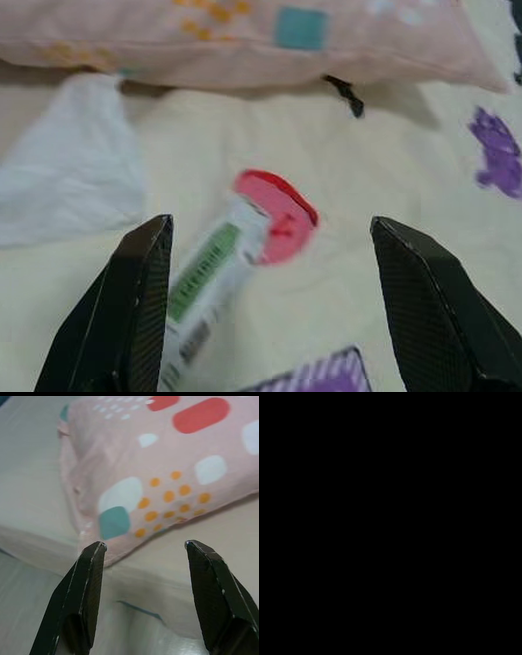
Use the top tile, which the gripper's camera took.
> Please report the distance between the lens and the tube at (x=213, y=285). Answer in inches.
That's 11.2 inches.
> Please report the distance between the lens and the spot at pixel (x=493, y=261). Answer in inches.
That's 16.8 inches.
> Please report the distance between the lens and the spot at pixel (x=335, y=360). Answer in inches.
That's 12.7 inches.
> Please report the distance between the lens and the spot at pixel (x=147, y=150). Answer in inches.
That's 12.3 inches.
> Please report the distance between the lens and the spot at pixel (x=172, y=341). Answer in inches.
That's 10.3 inches.
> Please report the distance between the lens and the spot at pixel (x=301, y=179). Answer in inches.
That's 14.3 inches.
